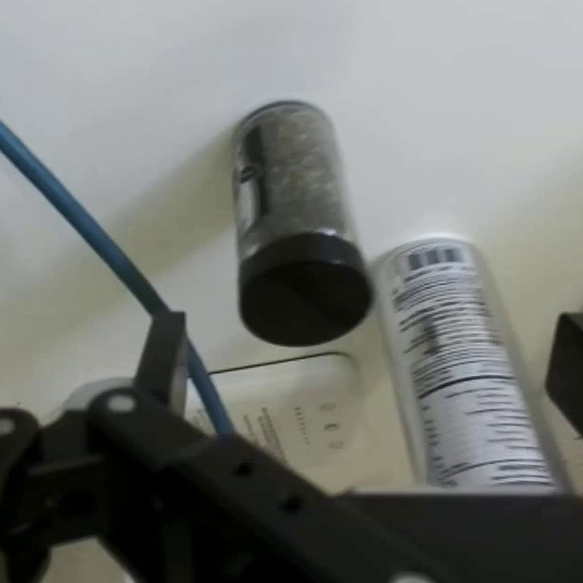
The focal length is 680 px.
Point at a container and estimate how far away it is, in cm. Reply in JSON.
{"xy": [291, 179], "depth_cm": 23.5}
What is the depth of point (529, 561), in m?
0.084
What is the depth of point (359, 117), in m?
0.281
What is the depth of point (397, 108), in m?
0.279
